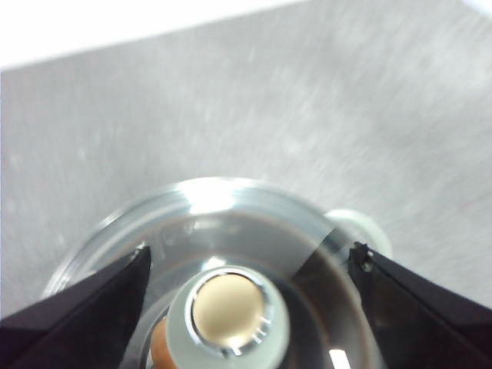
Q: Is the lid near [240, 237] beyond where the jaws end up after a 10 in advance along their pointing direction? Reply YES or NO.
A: NO
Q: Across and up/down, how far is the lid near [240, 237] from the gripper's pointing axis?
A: left 0.4 in and down 3.0 in
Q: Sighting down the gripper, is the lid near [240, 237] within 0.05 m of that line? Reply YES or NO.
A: NO
